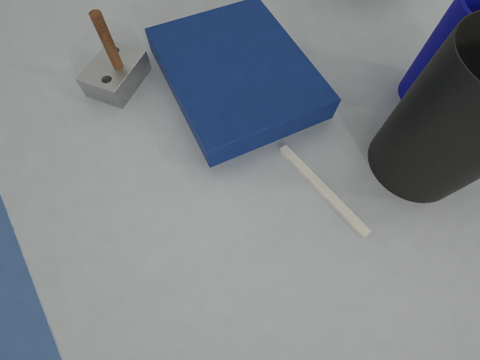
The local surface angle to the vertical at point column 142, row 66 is 0°.
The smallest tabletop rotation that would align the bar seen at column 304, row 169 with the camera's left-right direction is 52°.
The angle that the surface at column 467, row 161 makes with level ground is 89°.
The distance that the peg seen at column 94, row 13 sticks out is 5.6 cm.
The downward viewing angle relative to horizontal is 64°.
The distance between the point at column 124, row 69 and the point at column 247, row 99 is 12.7 cm.
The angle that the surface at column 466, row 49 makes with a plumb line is 0°.
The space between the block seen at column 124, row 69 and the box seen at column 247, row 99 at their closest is 0.8 cm.
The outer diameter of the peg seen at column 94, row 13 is 1.0 cm.
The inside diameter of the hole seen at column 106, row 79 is 1.0 cm.
